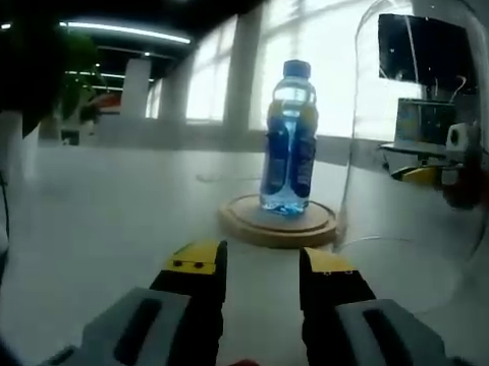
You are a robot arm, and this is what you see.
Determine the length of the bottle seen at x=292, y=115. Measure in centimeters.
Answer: 20.5
